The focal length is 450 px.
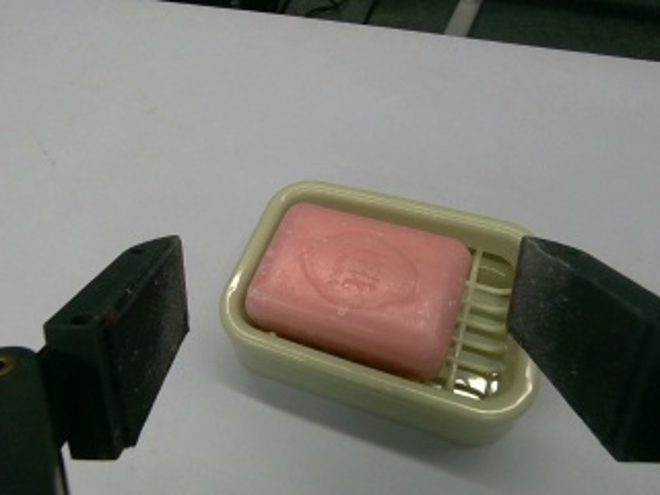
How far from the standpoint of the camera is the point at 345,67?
30.5cm

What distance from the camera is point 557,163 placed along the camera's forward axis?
24.9 centimetres

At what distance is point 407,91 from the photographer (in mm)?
288

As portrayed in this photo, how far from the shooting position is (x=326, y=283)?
0.167 m

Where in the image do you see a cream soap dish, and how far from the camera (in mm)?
(370, 380), 160 mm

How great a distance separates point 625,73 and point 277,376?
0.912ft

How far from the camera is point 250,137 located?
0.276 metres

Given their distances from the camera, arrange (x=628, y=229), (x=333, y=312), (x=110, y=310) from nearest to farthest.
1. (x=110, y=310)
2. (x=333, y=312)
3. (x=628, y=229)

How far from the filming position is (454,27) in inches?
49.55

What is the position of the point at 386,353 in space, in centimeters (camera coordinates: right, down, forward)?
(2.0, 3.7, 15.9)

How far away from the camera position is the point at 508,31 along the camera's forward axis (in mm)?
1281

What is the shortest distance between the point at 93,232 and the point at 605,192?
0.901ft

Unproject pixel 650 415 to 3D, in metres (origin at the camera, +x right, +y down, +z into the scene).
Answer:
(0.049, 0.026, 0.071)

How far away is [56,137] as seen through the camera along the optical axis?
289mm

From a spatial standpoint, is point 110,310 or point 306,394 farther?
point 306,394

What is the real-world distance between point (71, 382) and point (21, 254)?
220 mm

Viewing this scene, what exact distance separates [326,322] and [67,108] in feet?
0.865

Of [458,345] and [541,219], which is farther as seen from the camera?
[541,219]
